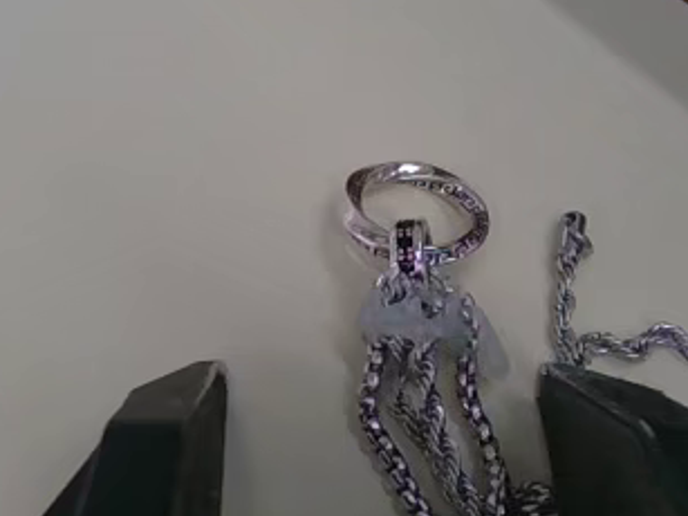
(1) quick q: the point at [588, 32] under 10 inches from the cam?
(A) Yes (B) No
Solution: A
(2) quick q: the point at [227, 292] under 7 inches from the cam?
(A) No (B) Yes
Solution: B
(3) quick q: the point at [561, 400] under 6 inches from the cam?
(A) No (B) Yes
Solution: B
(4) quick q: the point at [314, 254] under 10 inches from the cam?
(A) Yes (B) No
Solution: A
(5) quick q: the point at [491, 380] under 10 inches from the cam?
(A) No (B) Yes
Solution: B
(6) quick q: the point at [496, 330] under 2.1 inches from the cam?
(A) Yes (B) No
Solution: B
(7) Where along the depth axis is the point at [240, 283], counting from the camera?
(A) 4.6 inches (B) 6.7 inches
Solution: A
